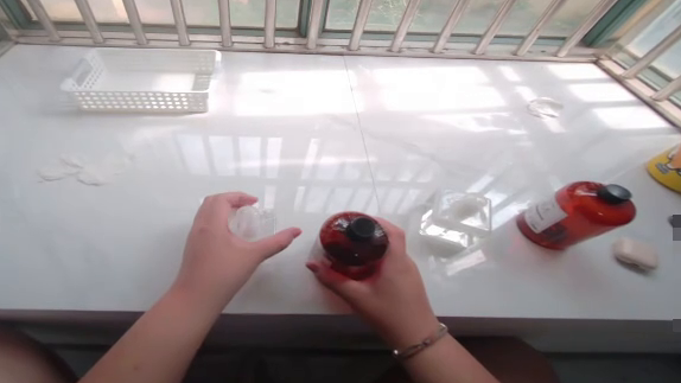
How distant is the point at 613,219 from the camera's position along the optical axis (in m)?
0.504

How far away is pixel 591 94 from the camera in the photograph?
84.8 cm

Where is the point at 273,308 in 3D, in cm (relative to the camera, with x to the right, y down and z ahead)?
(-8.3, 16.9, 47.6)

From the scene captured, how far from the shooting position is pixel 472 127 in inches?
27.95

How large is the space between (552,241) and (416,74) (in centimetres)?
47.2

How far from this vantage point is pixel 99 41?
680 millimetres

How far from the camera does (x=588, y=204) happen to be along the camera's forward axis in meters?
0.494

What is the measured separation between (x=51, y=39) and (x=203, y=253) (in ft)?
2.544

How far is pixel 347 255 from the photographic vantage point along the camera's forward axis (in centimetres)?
42.5

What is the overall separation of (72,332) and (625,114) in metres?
1.141

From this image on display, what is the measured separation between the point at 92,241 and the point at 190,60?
0.481 metres

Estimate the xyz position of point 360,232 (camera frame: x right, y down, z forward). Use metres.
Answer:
(0.015, 0.047, 0.385)

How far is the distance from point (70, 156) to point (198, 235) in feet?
1.069

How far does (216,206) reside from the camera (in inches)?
16.55

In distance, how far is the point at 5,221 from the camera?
45.7 centimetres

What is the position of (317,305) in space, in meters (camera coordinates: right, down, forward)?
(-0.034, 0.170, 0.499)

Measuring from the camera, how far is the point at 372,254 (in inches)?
16.82
